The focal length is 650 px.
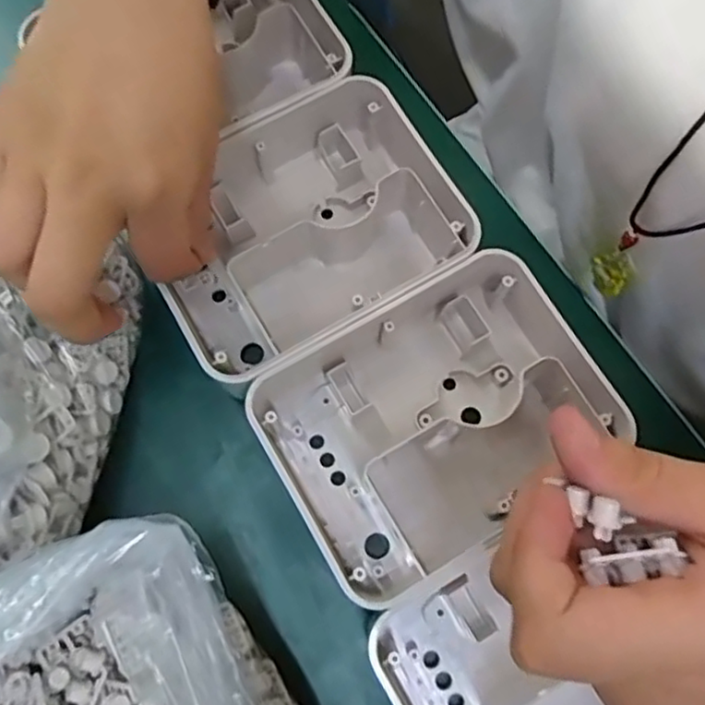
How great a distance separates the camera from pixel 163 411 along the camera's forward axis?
0.972 feet

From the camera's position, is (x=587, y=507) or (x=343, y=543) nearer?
(x=587, y=507)

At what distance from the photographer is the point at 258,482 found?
0.283m

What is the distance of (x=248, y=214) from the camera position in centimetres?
31.1

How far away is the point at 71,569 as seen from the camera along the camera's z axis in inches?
7.42

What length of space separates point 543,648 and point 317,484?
14.9 cm

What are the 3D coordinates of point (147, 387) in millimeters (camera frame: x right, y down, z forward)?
(-94, 16, 299)

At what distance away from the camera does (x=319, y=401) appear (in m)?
0.287

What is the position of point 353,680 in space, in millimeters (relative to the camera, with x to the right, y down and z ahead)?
(1, 132, 263)

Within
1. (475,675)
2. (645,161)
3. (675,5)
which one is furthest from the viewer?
(475,675)

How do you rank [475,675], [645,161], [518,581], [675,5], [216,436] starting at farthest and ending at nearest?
[216,436] → [475,675] → [645,161] → [675,5] → [518,581]

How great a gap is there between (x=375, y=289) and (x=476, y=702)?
0.588 ft

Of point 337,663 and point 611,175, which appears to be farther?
point 337,663

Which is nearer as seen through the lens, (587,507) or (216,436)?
(587,507)

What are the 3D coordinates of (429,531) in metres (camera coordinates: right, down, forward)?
(0.033, 0.076, 0.277)

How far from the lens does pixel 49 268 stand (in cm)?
20.4

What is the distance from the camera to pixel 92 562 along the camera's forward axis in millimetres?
190

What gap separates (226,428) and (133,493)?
4.8 centimetres

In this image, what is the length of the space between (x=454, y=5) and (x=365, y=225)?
106 mm

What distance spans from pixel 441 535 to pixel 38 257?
0.187 m

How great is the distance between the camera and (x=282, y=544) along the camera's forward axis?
0.277 m

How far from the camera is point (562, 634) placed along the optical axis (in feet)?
0.454

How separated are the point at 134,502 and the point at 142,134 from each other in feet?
0.507
